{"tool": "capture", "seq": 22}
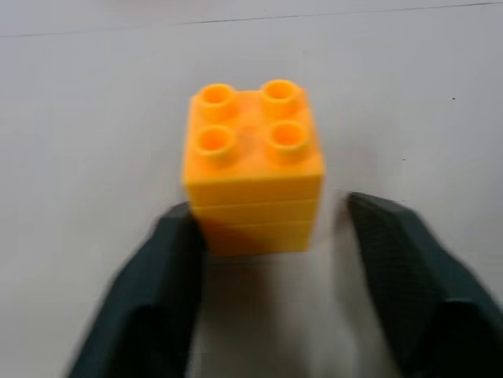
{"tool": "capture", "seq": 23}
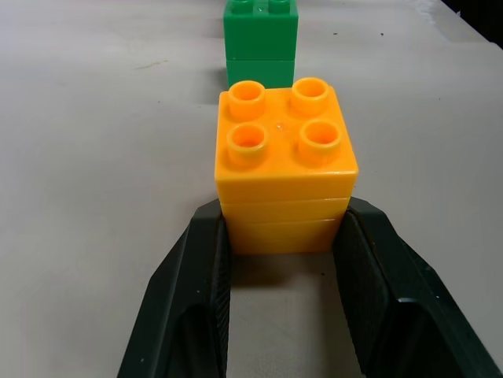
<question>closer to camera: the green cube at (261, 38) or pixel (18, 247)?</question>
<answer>pixel (18, 247)</answer>
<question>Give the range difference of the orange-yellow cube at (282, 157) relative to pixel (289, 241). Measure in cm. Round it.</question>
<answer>roughly -2 cm</answer>
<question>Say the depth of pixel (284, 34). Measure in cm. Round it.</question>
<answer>roughly 13 cm</answer>
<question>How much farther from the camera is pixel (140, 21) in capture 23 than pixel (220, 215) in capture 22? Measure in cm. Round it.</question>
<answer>14 cm</answer>
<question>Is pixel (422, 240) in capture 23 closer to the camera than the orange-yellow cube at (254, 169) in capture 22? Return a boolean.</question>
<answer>false</answer>
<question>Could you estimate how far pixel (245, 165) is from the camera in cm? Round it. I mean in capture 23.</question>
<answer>roughly 7 cm</answer>
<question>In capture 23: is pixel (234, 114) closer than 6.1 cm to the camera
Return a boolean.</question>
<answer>false</answer>
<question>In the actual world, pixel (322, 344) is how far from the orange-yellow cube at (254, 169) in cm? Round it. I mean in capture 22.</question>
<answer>roughly 5 cm</answer>
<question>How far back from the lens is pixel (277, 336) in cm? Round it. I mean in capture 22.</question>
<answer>roughly 8 cm</answer>
